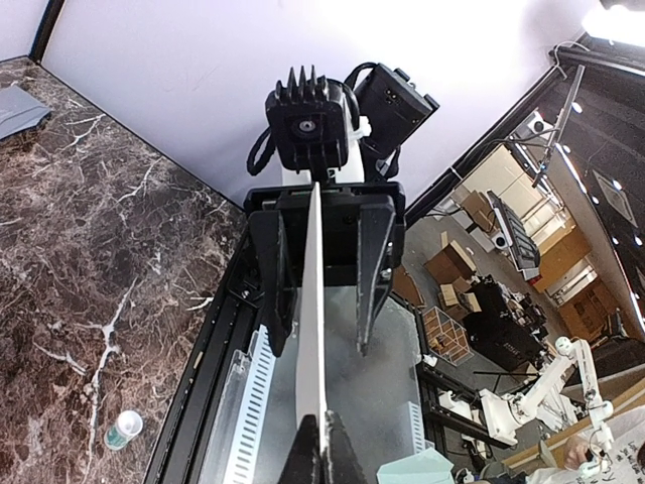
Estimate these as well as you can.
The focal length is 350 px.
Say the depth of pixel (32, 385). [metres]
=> 0.259m.
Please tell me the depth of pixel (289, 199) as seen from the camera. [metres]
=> 0.213m.
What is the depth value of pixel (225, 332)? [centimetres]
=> 49.6cm.
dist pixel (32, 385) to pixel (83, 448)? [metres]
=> 0.085m.
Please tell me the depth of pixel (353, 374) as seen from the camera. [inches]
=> 24.4in.
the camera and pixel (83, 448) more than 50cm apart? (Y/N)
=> N.
